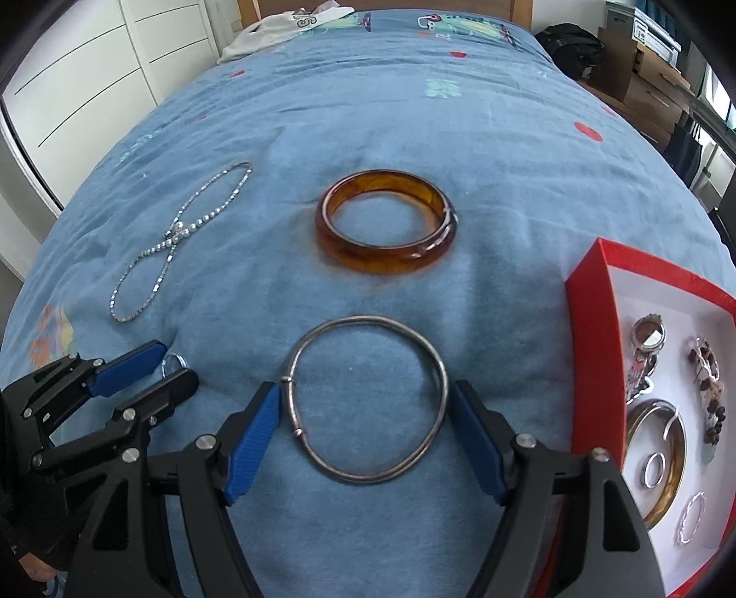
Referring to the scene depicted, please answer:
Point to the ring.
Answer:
(172, 359)

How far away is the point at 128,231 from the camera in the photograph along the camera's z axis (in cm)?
18.6

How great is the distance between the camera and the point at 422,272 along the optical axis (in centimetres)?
12.9

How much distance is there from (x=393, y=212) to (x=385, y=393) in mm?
96

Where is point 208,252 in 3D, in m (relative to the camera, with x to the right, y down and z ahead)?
(-0.098, -0.036, 0.156)

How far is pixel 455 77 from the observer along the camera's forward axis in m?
0.30

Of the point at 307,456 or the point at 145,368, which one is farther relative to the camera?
the point at 145,368

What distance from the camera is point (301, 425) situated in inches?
4.19

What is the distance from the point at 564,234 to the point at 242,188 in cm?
21.6

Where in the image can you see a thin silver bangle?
(368,319)

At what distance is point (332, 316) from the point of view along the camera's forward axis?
0.12 m

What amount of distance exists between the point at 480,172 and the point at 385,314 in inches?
4.93

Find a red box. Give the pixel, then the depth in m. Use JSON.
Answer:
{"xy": [593, 322], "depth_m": 0.092}

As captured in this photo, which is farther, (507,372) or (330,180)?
(330,180)

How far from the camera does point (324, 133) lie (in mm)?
203

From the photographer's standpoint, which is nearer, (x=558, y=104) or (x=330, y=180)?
(x=330, y=180)

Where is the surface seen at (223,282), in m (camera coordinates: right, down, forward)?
(-0.079, -0.015, 0.143)

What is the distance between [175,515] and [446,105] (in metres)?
0.39

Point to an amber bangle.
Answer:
[381,263]

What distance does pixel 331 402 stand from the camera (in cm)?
10.9

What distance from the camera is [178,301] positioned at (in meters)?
0.14
